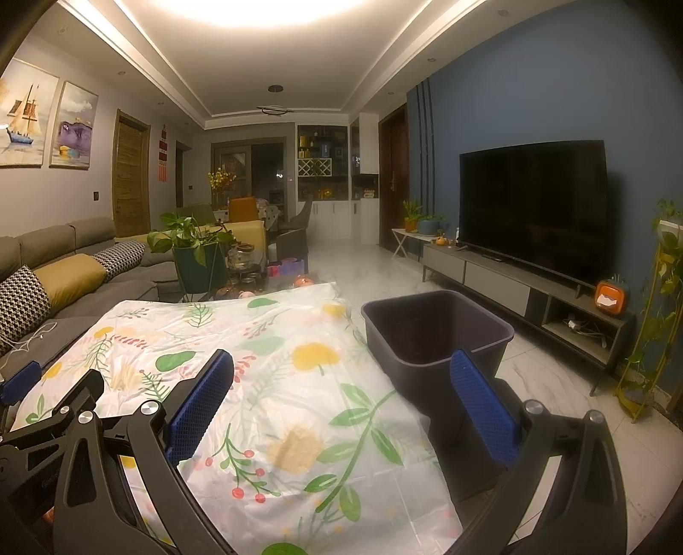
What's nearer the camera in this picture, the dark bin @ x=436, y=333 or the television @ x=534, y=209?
dark bin

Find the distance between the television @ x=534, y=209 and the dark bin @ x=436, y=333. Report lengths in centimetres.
148.5

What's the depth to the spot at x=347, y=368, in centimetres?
31.4

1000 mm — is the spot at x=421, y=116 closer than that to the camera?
nope

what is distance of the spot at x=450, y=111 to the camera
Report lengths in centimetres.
215.0

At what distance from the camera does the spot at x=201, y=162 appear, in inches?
167.9

